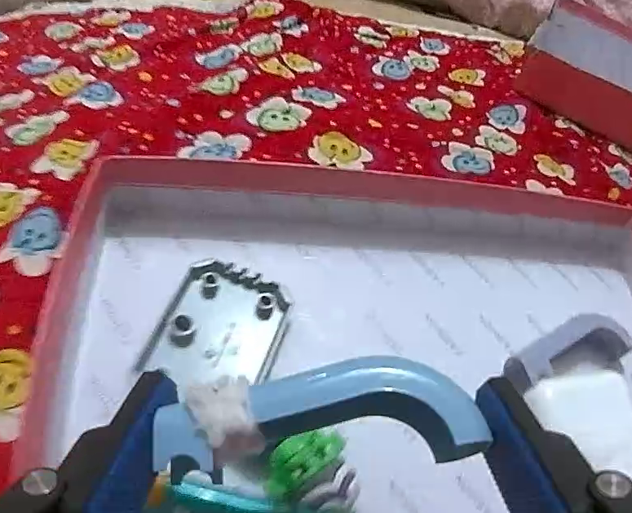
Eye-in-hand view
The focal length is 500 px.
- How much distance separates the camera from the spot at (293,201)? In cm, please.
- About 22.2 cm
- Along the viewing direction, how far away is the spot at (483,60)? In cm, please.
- About 47.2 cm
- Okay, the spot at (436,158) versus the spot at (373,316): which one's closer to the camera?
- The spot at (373,316)
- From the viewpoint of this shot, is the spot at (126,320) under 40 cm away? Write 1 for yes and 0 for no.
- 1
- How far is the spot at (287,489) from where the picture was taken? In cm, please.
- About 14.7 cm
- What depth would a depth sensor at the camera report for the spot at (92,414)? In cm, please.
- About 16.1 cm
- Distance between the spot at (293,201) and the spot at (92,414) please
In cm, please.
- About 12.4 cm
